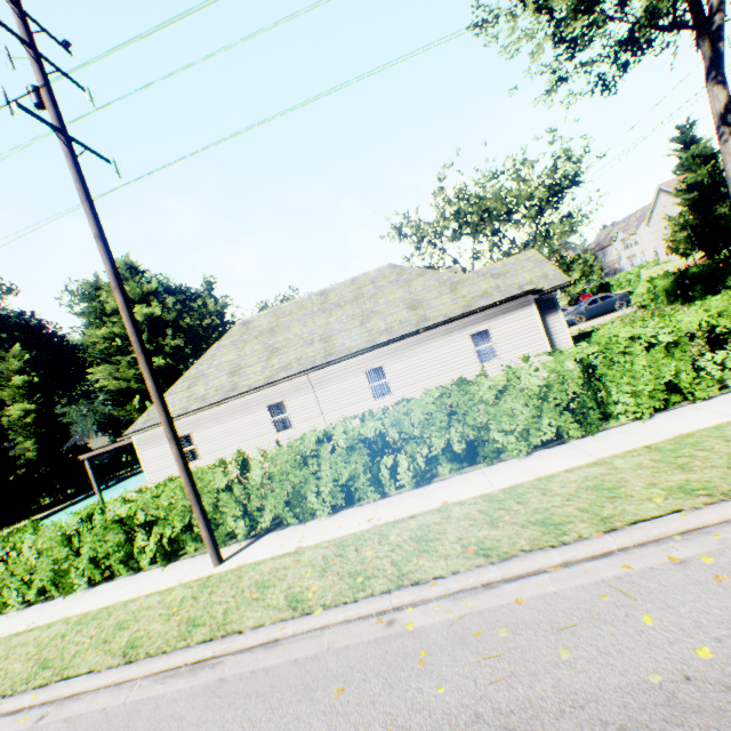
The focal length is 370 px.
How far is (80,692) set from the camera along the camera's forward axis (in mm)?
4969

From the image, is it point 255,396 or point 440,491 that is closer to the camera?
point 440,491

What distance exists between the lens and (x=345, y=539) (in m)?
6.42

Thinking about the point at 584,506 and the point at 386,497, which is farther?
the point at 386,497

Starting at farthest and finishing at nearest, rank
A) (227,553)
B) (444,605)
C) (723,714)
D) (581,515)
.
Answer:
1. (227,553)
2. (581,515)
3. (444,605)
4. (723,714)

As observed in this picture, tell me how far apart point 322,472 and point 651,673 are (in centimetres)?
588

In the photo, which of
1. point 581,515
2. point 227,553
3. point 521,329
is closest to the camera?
point 581,515

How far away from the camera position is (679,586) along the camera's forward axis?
3412 millimetres

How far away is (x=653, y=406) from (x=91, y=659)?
430 inches

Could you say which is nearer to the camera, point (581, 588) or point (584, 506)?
point (581, 588)

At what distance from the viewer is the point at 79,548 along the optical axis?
28.5ft

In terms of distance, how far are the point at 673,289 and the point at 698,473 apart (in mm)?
21199

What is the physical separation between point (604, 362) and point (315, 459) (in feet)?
19.9

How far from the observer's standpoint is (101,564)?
841 centimetres

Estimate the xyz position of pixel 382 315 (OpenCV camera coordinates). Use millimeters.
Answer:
(816, -2449, 18016)

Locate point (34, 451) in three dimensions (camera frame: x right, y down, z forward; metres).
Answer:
(-33.42, 8.71, 36.94)

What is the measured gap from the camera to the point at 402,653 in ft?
12.3

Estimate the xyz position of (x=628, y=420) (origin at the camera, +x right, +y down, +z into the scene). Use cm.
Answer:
(517, 109, 718)

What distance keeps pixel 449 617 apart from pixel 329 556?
2541 mm

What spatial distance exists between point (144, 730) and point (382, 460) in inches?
221

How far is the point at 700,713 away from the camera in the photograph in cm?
243

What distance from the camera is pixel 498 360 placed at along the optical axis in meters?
16.3

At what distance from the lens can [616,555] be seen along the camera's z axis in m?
4.05
